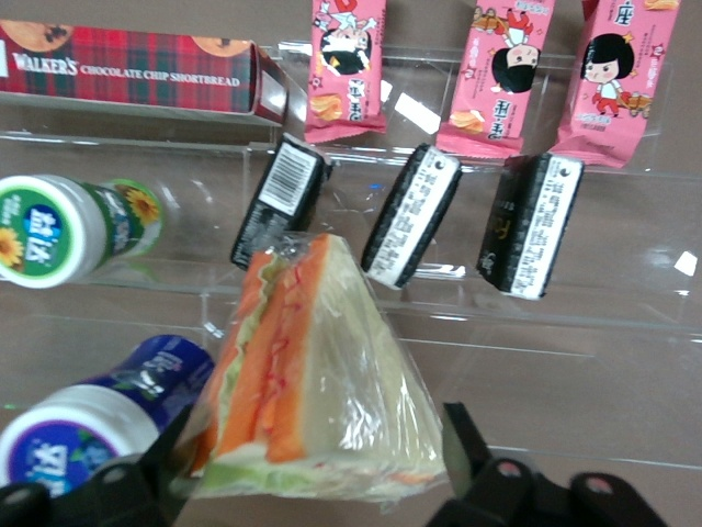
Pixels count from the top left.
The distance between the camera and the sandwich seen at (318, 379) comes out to 5.5 in.
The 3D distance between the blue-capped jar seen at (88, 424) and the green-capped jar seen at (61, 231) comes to 3.9 in.
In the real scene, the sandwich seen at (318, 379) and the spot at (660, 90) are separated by 14.1 in, point to point.
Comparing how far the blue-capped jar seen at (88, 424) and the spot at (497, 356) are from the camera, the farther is the spot at (497, 356).
